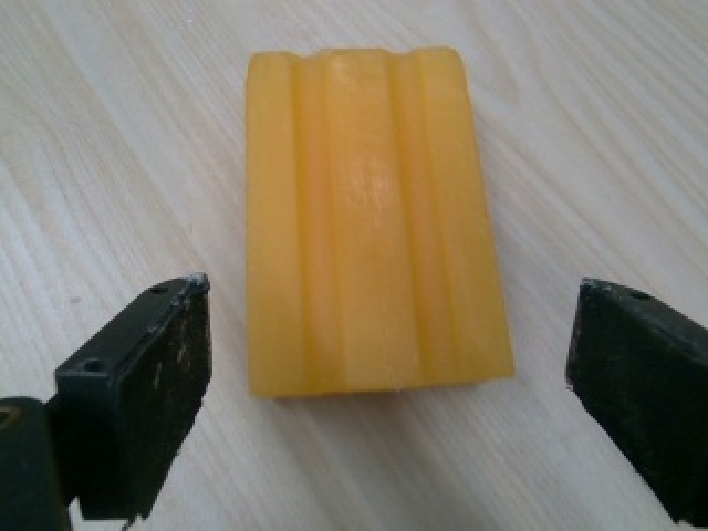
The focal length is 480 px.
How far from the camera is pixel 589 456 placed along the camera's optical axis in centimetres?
15.6

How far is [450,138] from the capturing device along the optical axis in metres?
0.148

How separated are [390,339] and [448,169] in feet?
0.177

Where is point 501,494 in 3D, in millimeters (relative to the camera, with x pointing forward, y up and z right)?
(151, -71, 46)

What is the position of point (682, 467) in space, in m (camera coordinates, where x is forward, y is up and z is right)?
(0.069, -0.029, 0.047)

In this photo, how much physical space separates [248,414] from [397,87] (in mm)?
114

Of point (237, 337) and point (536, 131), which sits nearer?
point (237, 337)

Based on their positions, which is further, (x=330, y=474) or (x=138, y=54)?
(x=138, y=54)

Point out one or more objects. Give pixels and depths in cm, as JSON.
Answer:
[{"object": "orange ridged block", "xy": [372, 204], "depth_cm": 14.0}]

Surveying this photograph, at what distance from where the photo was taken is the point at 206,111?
0.181 m

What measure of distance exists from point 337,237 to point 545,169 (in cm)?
9.4

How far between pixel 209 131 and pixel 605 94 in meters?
0.157

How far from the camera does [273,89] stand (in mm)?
149

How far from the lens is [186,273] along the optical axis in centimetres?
16.3

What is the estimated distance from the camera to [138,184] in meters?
0.171

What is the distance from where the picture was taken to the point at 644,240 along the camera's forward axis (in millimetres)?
178

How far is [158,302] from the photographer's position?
81mm

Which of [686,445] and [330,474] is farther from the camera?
[330,474]
